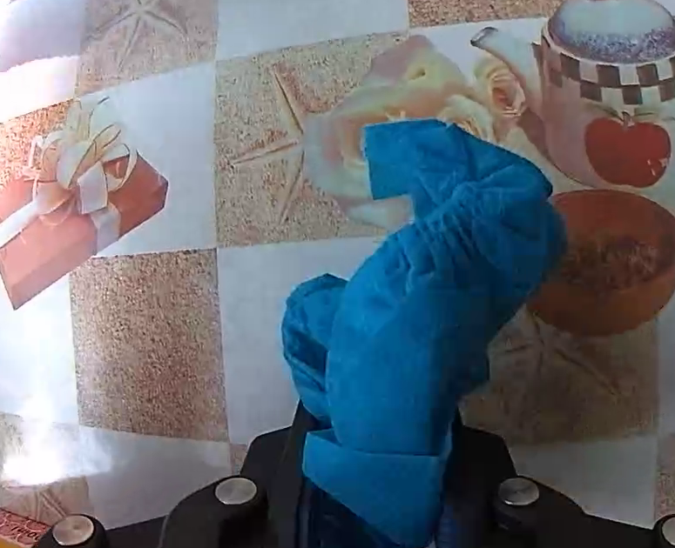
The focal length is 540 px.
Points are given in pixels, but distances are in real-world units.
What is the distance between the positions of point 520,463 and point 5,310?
0.205m

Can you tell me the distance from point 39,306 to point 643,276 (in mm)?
213

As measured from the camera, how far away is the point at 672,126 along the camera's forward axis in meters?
0.130

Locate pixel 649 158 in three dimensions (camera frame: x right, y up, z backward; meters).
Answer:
(0.089, 0.033, -0.133)

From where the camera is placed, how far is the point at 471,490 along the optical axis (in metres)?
0.078

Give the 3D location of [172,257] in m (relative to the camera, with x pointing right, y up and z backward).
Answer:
(-0.055, 0.005, -0.173)

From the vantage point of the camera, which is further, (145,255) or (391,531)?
(145,255)

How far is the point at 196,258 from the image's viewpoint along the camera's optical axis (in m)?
0.171

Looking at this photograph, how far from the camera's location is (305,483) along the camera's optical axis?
8.1 cm

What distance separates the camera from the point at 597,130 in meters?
0.137

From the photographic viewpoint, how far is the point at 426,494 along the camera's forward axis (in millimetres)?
75

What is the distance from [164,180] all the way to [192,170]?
1.2cm

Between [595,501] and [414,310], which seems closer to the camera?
[414,310]

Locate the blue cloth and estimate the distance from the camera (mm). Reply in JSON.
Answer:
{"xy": [426, 318], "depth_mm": 78}

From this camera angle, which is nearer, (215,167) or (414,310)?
(414,310)

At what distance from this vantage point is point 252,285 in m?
0.165

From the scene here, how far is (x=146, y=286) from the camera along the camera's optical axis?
17.6 centimetres

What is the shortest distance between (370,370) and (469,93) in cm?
10.2
